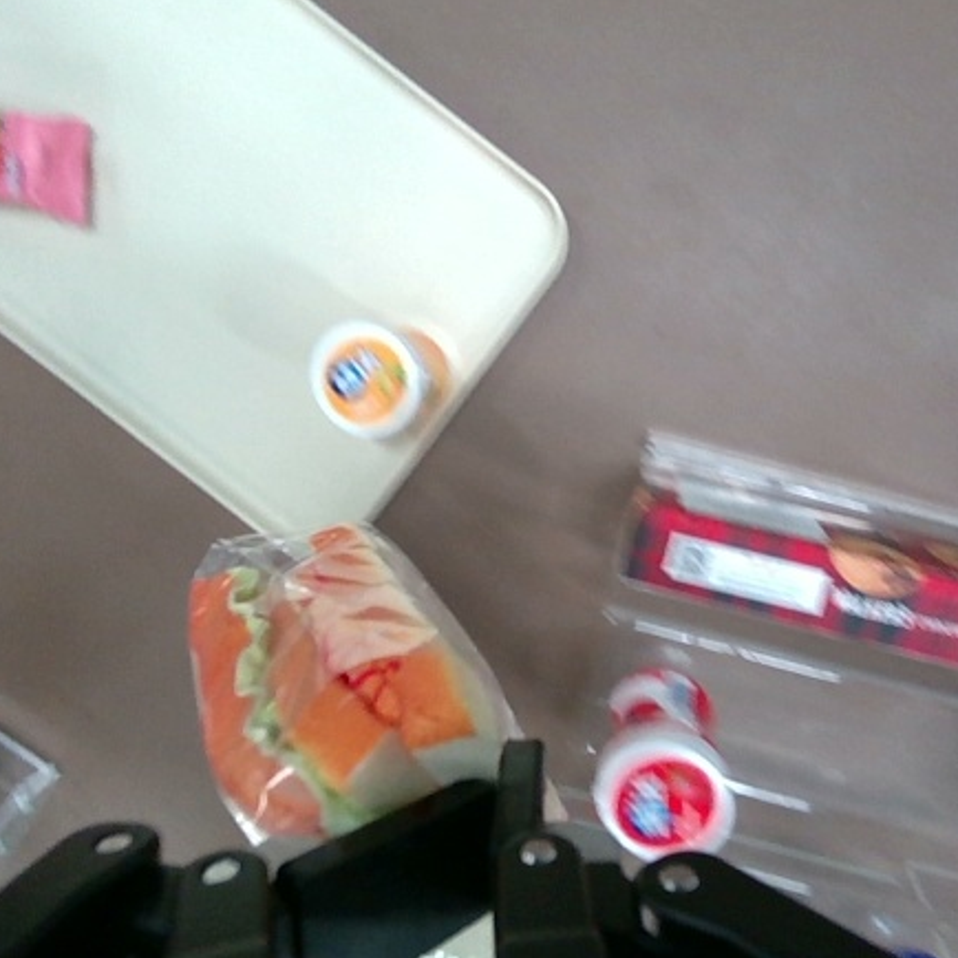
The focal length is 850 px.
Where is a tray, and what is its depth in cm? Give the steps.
Pixel: (288, 188)
Edge pixels: (55, 372), (328, 19)
Size in pixels = √((328 − 55)² + (372 − 19)²) = 446 px
Real size ≈ 26.8 cm
Distance = focal length × real size / size in pixels = 850 × 26.8 / 446 = 51.1 cm
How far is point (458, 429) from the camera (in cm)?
50.7
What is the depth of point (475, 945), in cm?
12.7
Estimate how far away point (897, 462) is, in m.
0.49
